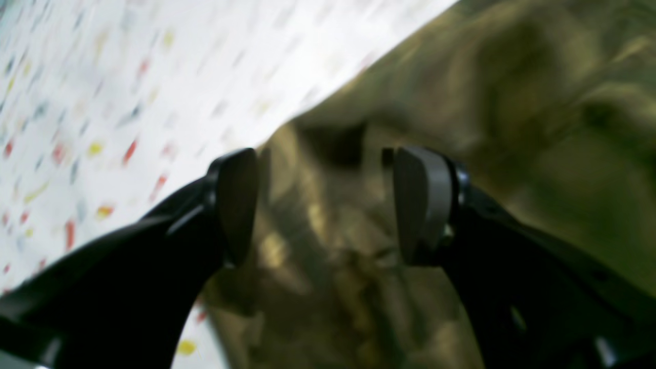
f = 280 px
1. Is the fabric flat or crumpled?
The fabric is crumpled, with visible folds.
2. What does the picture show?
Two black gripper fingers are over a dark olive-brown piece of fabric lying on a white surface with colourful specks.
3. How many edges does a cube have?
A cube has twelve edges.
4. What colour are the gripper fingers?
The gripper fingers are black.
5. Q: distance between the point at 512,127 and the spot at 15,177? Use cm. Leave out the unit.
33.8
